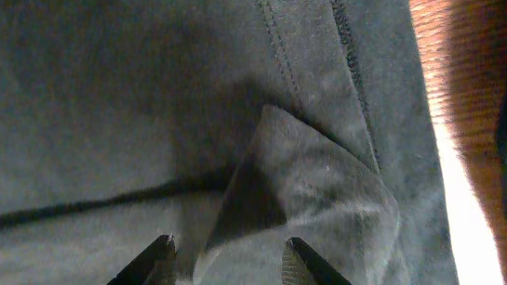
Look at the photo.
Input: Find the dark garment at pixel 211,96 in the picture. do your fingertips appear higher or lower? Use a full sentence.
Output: In the picture, the fingertips appear lower than the dark garment at pixel 211,96.
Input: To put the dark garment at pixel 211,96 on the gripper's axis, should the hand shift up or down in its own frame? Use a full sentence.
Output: To aim directly at the dark garment at pixel 211,96, the end effector must shift, in its own frame, up.
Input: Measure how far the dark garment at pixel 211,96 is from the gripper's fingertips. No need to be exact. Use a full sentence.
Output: The distance separating the dark garment at pixel 211,96 from the fingertips is 0.07 meters.
